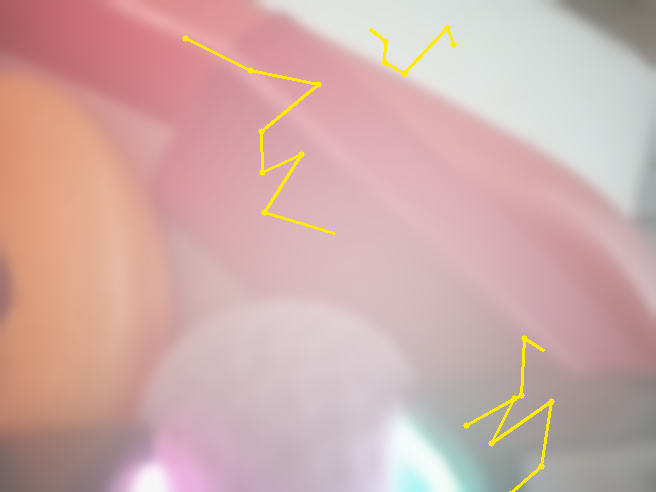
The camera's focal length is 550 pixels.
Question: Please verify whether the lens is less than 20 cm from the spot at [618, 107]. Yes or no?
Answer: yes

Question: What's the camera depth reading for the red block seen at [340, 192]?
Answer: 6.7 cm

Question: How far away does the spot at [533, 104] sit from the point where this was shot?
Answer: 11.5 cm

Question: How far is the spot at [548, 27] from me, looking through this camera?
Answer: 11.9 cm

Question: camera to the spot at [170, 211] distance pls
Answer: 8.2 cm

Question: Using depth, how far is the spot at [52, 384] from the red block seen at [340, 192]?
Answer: 4.2 cm

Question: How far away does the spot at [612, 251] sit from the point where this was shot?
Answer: 8.6 cm

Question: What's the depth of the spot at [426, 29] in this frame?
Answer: 11.1 cm

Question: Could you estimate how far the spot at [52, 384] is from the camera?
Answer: 6.4 cm

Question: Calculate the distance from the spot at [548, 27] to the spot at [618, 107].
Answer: 2.3 cm

